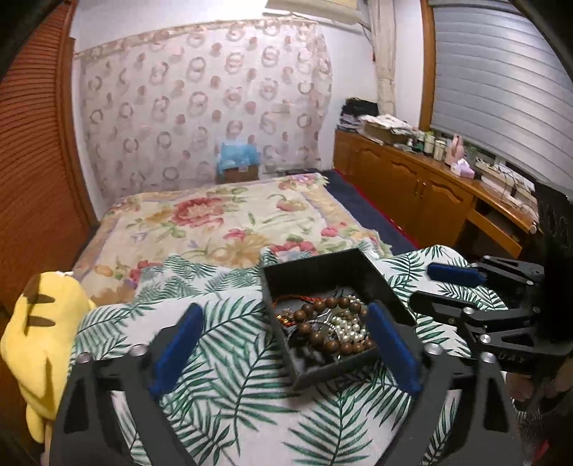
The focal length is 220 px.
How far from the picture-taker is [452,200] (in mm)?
1014

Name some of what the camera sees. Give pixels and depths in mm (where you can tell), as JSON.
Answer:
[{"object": "floral blanket", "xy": [222, 222], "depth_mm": 942}, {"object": "white pearl strand", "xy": [346, 328]}, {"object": "brown wooden bead bracelet", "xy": [317, 324]}, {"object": "yellow plush toy", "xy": [43, 323]}, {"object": "black open box", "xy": [372, 283], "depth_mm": 246}, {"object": "palm-leaf cloth", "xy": [229, 362], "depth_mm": 204}]

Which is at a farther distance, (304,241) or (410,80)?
(410,80)

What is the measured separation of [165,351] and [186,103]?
198.0 centimetres

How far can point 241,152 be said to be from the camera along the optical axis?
1.795 meters

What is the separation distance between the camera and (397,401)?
16.3cm

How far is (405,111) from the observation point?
1531mm

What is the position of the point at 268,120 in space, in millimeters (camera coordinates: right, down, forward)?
(-163, -1107, 1756)

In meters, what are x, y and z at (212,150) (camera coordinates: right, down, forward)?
(-0.656, -0.829, 1.754)

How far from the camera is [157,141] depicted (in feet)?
4.923

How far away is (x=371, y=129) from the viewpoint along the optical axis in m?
1.541

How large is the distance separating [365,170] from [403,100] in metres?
0.832

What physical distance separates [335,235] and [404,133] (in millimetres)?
1168

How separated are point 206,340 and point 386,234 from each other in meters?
0.867

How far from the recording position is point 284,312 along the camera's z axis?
0.251m

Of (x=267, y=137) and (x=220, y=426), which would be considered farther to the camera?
(x=267, y=137)

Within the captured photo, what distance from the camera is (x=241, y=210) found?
103.8cm

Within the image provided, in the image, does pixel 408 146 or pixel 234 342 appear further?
pixel 408 146
